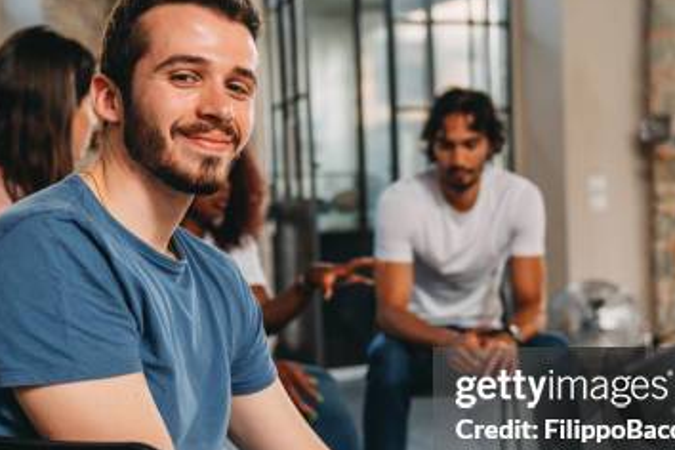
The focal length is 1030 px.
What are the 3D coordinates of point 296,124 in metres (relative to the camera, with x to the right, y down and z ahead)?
(-0.21, -0.50, 5.16)

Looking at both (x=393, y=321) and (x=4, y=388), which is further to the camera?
(x=393, y=321)

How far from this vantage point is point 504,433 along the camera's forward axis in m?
3.09

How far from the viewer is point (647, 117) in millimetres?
6011

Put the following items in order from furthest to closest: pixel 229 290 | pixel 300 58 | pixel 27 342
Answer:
pixel 300 58, pixel 229 290, pixel 27 342

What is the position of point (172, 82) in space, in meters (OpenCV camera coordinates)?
(-0.21, -0.18, 1.29)

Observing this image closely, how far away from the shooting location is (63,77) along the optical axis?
2.36 meters

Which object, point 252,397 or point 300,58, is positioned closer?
point 252,397

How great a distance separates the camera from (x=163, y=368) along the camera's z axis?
121 centimetres

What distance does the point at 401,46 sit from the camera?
5.98m

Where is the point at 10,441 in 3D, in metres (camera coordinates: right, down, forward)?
(-0.33, 0.22, 1.02)

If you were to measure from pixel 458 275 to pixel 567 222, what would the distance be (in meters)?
2.76

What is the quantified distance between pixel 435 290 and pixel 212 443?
2.03 metres

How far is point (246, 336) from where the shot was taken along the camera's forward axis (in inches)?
56.7

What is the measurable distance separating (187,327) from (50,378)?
0.24 meters

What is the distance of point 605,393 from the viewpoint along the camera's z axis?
251cm

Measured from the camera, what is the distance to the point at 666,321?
6025 millimetres

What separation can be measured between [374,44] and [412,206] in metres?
3.22

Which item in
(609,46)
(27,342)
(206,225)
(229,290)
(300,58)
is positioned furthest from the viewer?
(609,46)

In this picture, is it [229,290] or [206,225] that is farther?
[206,225]

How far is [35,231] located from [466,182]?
2.20m

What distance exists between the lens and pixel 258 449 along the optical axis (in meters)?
1.49

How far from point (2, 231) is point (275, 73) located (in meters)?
4.31
